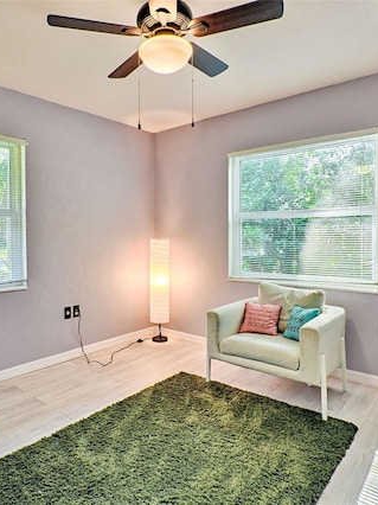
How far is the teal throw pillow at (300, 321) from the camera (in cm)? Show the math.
Opposite edges: (306, 307), (296, 340)
True size ~ 26.1 cm
Size in the image = sqrt((306 - 296)**2 + (340 - 307)**2) = 34 px
Focal length ~ 360 px
Depth = focal length * true size / size in the image = 360 * 26.1 / 34 = 276.4 cm
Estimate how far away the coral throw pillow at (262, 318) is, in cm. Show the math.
Opposite edges: (242, 316), (278, 321)
True size ~ 29.2 cm
Size in the image = sqrt((278 - 242)**2 + (321 - 316)**2) = 36 px
Depth = focal length * true size / size in the image = 360 * 29.2 / 36 = 292.0 cm
